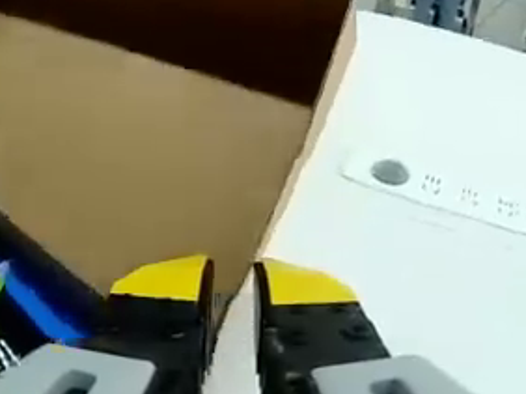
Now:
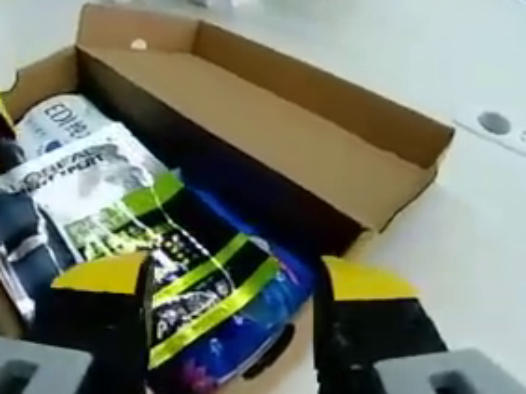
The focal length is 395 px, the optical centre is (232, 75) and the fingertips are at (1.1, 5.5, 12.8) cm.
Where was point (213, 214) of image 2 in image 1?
[27, 320]
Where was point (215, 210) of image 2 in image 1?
[29, 314]
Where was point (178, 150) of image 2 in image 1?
[8, 239]
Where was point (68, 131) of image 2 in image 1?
out of view
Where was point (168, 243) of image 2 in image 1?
out of view
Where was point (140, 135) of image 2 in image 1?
out of view
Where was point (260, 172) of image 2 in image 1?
[71, 271]
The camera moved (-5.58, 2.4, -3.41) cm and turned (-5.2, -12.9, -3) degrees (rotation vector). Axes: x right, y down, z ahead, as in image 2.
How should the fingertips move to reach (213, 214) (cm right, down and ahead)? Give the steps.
In image 1: (27, 320)
Lens distortion: too large to triangulate
Estimated depth ≈ 20.6 cm
Right of the camera ≈ -1.0 cm
Down from the camera ≈ 7.6 cm
From the fingertips = (right, down, depth) - fingertips = (-1.0, 7.6, 20.6) - (1.1, 5.5, 12.8) = (-2.1, 2.1, 7.8) cm
Between the fingers? no
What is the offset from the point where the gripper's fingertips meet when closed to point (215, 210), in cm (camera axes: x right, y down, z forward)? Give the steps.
In image 1: (29, 314)
Lens distortion: too large to triangulate
Estimated depth ≈ 21.8 cm
Right of the camera ≈ -1.0 cm
Down from the camera ≈ 7.7 cm
From the fingertips = (right, down, depth) - fingertips = (-1.0, 7.7, 21.8) - (1.1, 5.5, 12.8) = (-2.1, 2.2, 9.0) cm
Between the fingers? no
